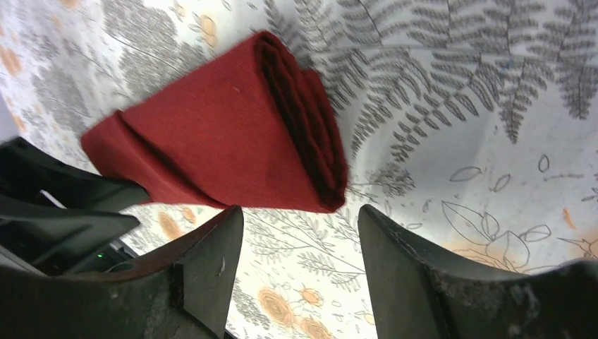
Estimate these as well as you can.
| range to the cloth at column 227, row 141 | 0.18 m |
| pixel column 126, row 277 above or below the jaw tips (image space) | Below |
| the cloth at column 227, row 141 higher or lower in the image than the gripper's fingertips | Higher |
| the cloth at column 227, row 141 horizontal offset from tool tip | Left: 0.04 m |
